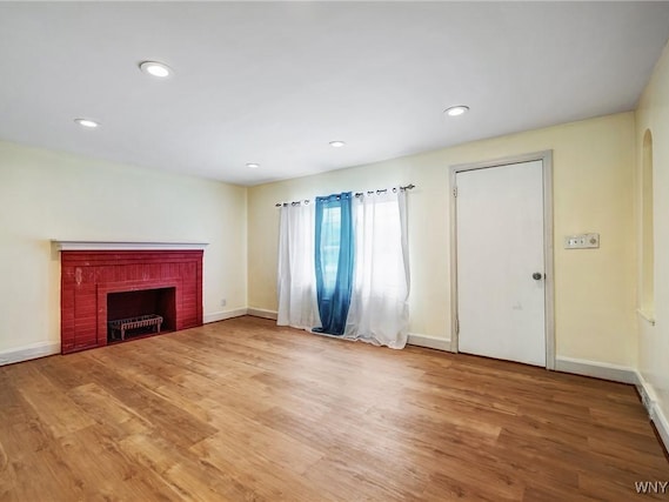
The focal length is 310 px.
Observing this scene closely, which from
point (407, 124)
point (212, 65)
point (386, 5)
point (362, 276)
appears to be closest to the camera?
point (386, 5)

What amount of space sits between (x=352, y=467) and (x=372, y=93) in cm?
241

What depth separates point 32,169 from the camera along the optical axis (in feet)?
10.8

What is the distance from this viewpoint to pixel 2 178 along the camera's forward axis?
312 centimetres

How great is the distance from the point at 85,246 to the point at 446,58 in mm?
4132

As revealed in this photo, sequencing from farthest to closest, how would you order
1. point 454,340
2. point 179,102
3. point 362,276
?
point 362,276 > point 454,340 > point 179,102

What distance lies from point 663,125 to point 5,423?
458 centimetres

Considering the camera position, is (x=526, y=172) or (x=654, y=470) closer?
(x=654, y=470)

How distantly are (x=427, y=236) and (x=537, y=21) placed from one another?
2299 millimetres

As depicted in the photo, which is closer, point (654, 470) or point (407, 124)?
point (654, 470)

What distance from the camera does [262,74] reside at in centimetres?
200

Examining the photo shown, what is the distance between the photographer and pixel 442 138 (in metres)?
3.19

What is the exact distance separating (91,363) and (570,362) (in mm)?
4682

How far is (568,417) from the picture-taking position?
2131 millimetres

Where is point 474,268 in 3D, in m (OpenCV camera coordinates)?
(1.50, 0.19, 3.34)

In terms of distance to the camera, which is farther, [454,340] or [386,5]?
[454,340]

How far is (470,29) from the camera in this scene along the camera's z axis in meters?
1.62

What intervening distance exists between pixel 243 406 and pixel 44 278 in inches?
114

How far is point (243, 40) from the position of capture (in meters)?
1.68

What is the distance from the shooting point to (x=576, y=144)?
2842 mm

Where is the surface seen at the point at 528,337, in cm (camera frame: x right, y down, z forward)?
(190, 86, 306)

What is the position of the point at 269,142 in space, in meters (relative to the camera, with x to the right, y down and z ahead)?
(-0.70, -1.16, 3.27)

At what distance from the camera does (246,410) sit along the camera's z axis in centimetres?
221
